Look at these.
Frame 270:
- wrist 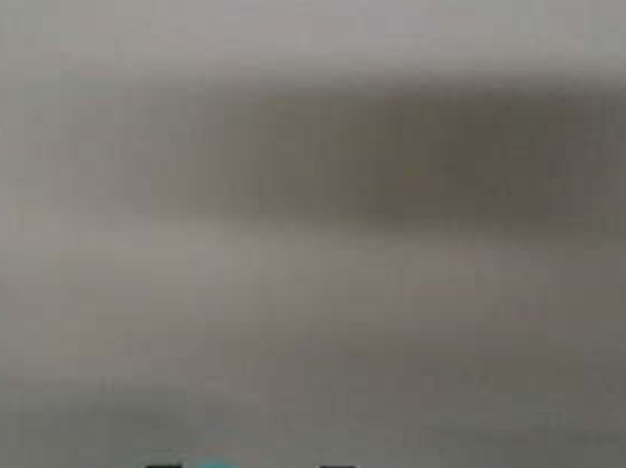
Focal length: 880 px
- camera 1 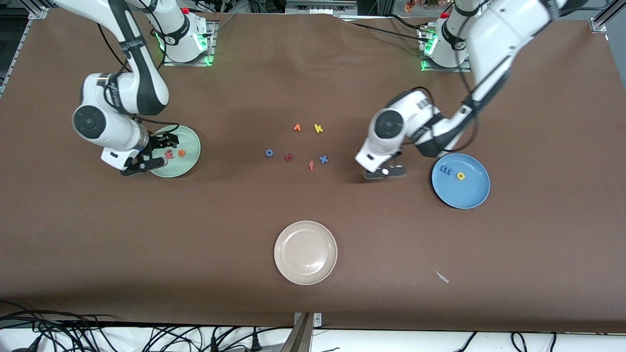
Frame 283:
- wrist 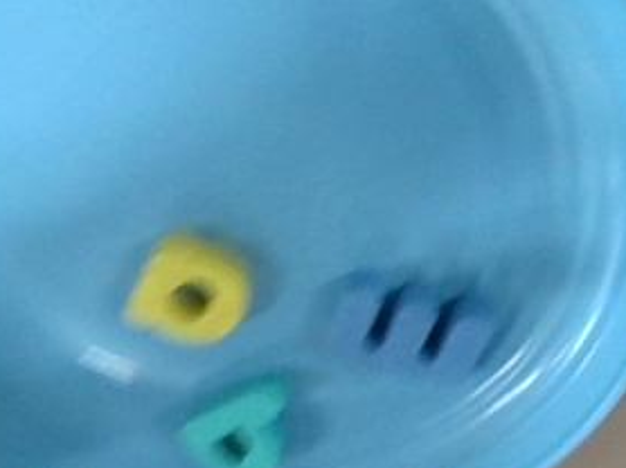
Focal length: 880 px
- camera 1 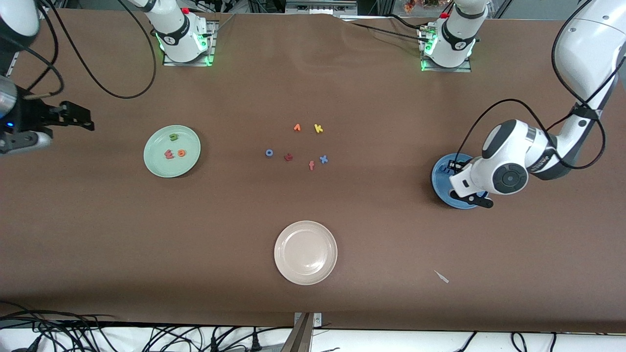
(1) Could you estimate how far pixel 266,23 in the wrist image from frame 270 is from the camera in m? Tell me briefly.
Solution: 0.170 m from the camera.
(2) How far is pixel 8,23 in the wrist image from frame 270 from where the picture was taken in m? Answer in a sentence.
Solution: The camera is 0.177 m from pixel 8,23 in the wrist image from frame 270.
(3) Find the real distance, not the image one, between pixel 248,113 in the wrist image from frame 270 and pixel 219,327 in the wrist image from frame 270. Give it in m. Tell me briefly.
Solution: About 0.048 m, straight-line.
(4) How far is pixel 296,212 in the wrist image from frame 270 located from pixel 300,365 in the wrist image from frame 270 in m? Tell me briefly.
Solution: approx 0.035 m
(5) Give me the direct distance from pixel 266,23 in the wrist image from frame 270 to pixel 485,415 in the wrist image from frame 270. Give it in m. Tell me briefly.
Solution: Around 0.095 m.
